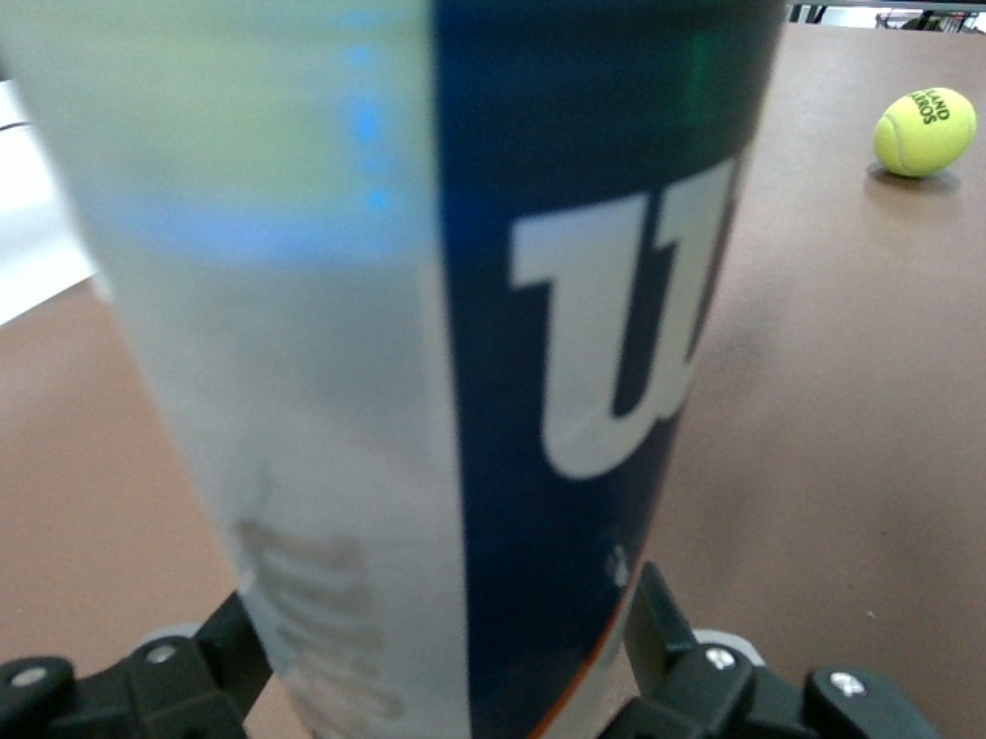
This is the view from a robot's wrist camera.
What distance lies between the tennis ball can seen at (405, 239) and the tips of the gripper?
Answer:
about 13.5 cm
